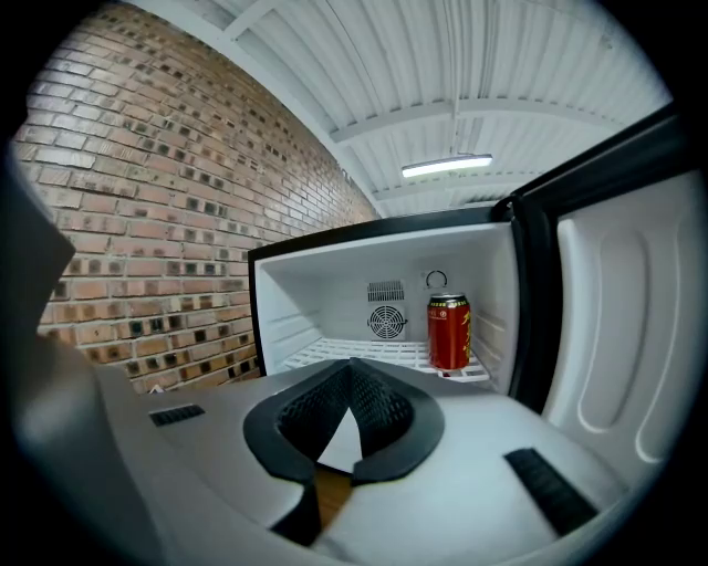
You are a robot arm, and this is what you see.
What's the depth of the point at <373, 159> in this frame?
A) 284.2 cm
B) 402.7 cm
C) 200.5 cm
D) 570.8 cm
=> C) 200.5 cm
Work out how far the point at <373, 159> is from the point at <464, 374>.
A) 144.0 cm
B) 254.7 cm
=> B) 254.7 cm
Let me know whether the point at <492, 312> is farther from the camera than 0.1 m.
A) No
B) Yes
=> B) Yes
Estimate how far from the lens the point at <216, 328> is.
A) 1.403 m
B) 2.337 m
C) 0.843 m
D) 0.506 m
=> D) 0.506 m
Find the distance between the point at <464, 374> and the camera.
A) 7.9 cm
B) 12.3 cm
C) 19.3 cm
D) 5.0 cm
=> C) 19.3 cm
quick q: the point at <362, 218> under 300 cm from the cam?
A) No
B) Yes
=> B) Yes
